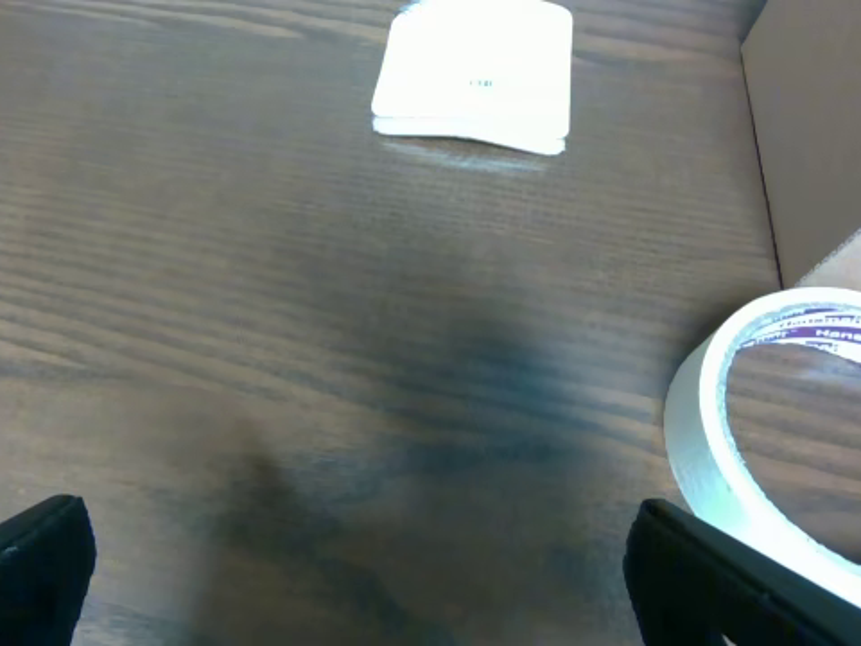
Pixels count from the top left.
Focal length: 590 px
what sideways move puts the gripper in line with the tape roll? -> right 15.1cm
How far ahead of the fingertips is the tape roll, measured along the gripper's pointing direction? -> 9.0cm
